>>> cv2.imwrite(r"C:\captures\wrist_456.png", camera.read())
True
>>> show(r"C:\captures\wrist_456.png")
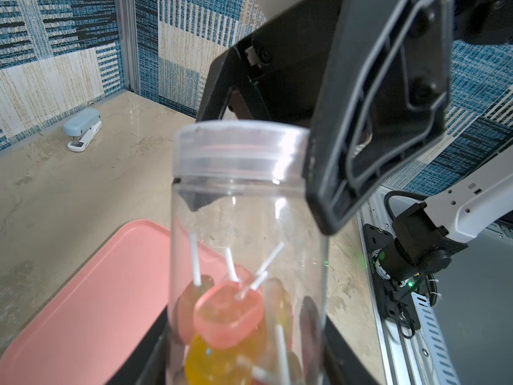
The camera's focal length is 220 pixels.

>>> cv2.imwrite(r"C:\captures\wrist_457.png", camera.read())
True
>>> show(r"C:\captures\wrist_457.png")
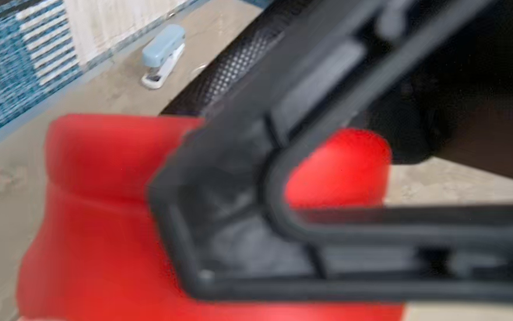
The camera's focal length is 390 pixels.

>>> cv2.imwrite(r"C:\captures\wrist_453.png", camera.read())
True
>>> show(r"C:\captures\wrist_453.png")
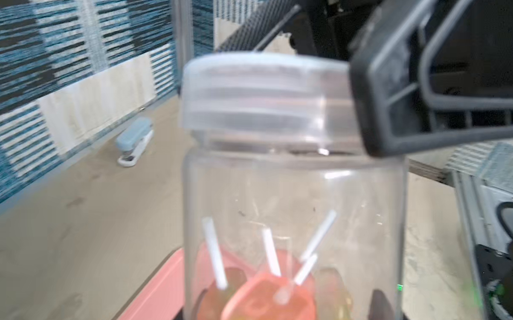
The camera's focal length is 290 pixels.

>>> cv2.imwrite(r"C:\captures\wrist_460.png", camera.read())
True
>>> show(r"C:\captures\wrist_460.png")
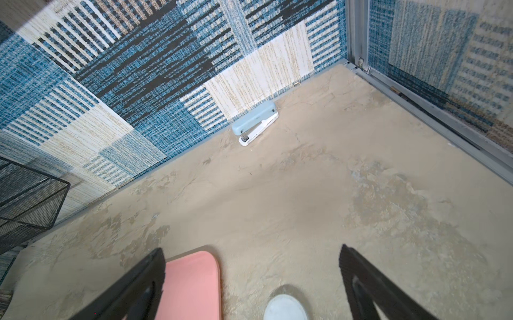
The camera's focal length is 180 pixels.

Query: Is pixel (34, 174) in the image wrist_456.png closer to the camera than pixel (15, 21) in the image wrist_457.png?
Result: yes
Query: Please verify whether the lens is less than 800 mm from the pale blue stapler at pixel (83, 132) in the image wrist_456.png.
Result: yes
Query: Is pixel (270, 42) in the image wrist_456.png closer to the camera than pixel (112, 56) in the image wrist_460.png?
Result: yes
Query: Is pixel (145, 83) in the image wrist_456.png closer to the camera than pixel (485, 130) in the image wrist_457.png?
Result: no
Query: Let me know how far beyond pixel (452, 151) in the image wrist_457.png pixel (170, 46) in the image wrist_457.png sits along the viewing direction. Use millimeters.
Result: 409
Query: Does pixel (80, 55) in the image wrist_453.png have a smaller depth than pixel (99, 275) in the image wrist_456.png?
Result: no
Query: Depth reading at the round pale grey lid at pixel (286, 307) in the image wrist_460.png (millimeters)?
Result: 214
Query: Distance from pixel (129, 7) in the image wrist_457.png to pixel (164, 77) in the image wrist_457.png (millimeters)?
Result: 140
